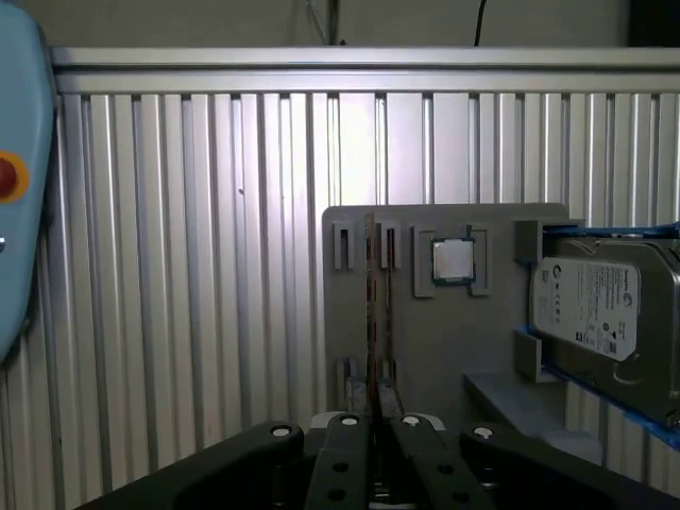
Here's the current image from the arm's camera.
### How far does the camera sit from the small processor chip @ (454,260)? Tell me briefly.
33.6 cm, roughly.

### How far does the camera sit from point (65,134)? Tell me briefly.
33.4 cm, roughly.

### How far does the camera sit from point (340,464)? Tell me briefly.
9.0 cm, roughly.

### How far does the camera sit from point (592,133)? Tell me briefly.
35.6 cm, roughly.

